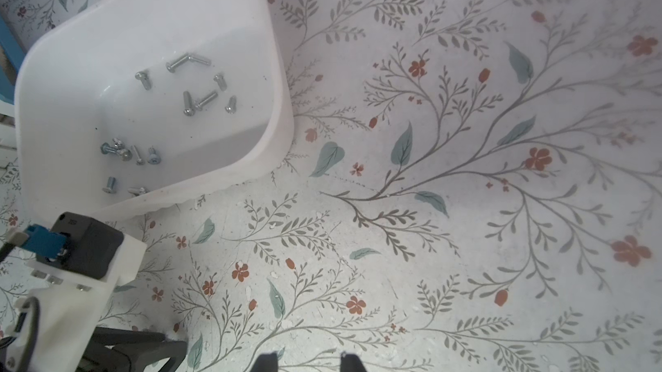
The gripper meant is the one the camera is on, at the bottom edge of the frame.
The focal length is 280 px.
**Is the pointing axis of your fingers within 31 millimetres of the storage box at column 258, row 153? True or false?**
false

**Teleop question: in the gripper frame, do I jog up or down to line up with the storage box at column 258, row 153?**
Go up.

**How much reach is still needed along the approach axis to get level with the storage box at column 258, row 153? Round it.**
Around 11 centimetres to go.

